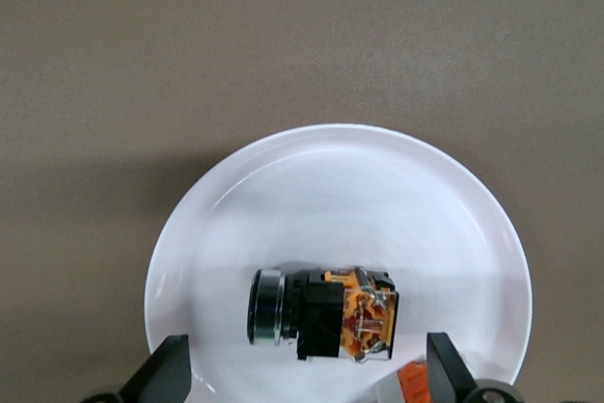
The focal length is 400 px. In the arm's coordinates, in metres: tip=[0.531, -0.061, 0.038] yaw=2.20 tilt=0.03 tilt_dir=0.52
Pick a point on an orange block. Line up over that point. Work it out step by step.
Orange block: pixel (324, 314)
Going straight down, the gripper lands at: (309, 325)
Error right in the image: about 0.007 m
Error up in the image: about 0.005 m
Image right, in the arm's axes = (cos(yaw), sin(yaw)) = (cos(2.20), sin(2.20)) = (-0.589, 0.808)
Image up, in the arm's axes = (-sin(yaw), cos(yaw)) = (-0.808, -0.589)
Move = error right * image right + error up * image up = 0.007 * (-0.589, 0.808) + 0.005 * (-0.808, -0.589) = (-0.008, 0.003) m
Goal = tip + move = (0.531, -0.061) + (-0.008, 0.003) = (0.523, -0.058) m
Distance to move = sqrt((-0.008)^2 + 0.003^2) = 0.009 m
Lined up before the move (within 0.02 m)? 0.009 < 0.02, so yes
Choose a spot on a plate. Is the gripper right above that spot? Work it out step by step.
Plate: pixel (342, 183)
Going straight down, the gripper lands at: (309, 325)
Error right in the image: about 0.016 m
Error up in the image: about 0.060 m
Image right, in the arm's axes = (cos(yaw), sin(yaw)) = (cos(2.20), sin(2.20)) = (-0.589, 0.808)
Image up, in the arm's axes = (-sin(yaw), cos(yaw)) = (-0.808, -0.589)
Move = error right * image right + error up * image up = 0.016 * (-0.589, 0.808) + 0.060 * (-0.808, -0.589) = (-0.058, -0.022) m
Goal = tip + move = (0.531, -0.061) + (-0.058, -0.022) = (0.473, -0.083) m
Distance to move = sqrt((-0.058)^2 + (-0.022)^2) = 0.062 m
Lined up (within 0.02 m)? 0.062 >= 0.02, so no
